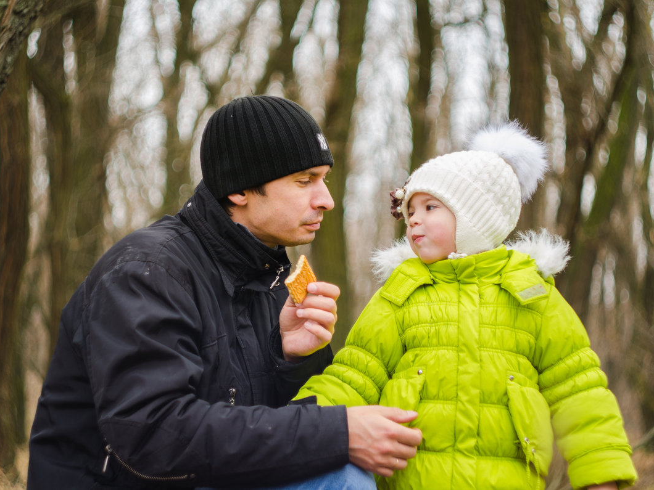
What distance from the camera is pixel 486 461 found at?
225 cm

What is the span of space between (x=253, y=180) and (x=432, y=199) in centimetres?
71

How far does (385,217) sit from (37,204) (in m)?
10.1

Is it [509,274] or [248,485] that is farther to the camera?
[509,274]

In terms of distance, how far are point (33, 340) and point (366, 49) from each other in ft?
23.9

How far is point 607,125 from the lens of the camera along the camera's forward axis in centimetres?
563

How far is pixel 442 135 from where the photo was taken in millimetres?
12423

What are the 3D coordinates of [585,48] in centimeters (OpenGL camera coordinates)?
(256, 195, -633)

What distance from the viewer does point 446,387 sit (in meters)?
2.32

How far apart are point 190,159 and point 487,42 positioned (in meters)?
5.22

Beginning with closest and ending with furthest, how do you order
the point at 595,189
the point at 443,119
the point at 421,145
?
the point at 595,189 → the point at 421,145 → the point at 443,119

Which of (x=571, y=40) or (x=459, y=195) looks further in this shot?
(x=571, y=40)

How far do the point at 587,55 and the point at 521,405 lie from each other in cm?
506

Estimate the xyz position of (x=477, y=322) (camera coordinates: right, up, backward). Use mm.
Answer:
(555, -284, -2363)

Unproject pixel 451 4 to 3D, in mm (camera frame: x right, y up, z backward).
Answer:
(1692, 3283, -8756)

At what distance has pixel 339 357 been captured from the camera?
250cm

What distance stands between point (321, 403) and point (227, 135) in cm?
110

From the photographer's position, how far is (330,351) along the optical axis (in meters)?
2.81

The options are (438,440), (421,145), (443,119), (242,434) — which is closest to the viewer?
(242,434)

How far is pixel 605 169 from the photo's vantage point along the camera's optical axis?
6.29 m

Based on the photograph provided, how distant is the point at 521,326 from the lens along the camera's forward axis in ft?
7.78

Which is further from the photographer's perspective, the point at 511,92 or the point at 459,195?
the point at 511,92

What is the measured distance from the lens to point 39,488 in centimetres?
208
